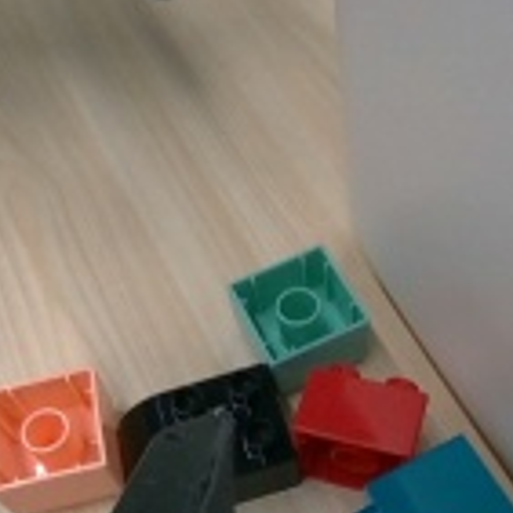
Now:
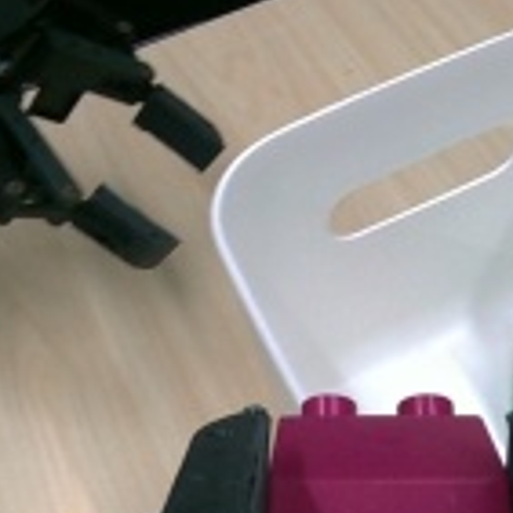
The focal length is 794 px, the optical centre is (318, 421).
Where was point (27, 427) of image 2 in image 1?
out of view
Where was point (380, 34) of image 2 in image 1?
out of view
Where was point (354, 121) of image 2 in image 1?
out of view
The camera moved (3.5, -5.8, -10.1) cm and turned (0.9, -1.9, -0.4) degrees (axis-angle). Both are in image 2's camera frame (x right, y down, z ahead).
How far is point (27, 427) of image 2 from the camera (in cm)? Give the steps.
Match in image 1: out of view, so can't triangulate
Estimated depth ≈ 37.7 cm
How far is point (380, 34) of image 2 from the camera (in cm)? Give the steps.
Match in image 1: out of view, so can't triangulate
Estimated depth ≈ 49.0 cm
